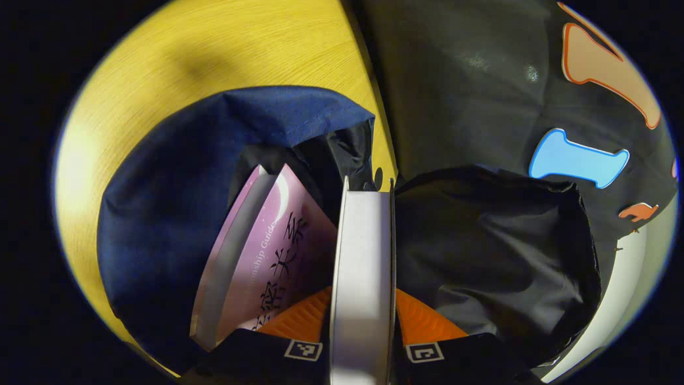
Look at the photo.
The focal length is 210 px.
How far does the white book at (361, 286) lie from the point of view of this shot?
1. 10.7 cm 2. 69.7 cm 3. 19.9 cm 4. 37.3 cm
Answer:
1.
How do the surface at (415, 306) and the surface at (319, 350) compare, which is closer to the camera?
1. the surface at (415, 306) 2. the surface at (319, 350)
Answer:
2.
How far away from the viewer does the surface at (355, 112) sit?
1. 4.1 cm 2. 7.7 cm 3. 14.8 cm
Answer:
3.
How far is the surface at (495, 73) from me, looking through this camera?
1. 20.5 cm 2. 12.1 cm
Answer:
1.
